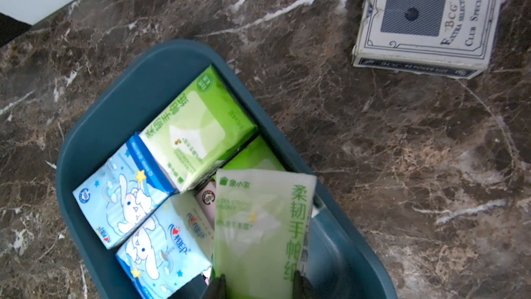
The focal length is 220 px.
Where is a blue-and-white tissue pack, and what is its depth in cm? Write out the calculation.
Position in the image: (118, 196)
Edges: (90, 224), (155, 162)
Span in pixels = √((155 − 90)² + (224 − 162)²) = 90 px
Actual span ≈ 7.1 cm
Depth = focal length × actual span ÷ span in pixels = 220 × 7.1 ÷ 90 = 17.4 cm
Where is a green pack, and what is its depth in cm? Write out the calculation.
Position in the image: (202, 128)
Edges: (160, 164), (233, 99)
Span in pixels = √((233 − 160)² + (164 − 99)²) = 98 px
Actual span ≈ 6.8 cm
Depth = focal length × actual span ÷ span in pixels = 220 × 6.8 ÷ 98 = 15.3 cm
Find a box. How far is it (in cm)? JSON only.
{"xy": [429, 15], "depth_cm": 16.2}
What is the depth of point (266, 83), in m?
0.206
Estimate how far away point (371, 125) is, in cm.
18.3
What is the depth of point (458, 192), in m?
0.166
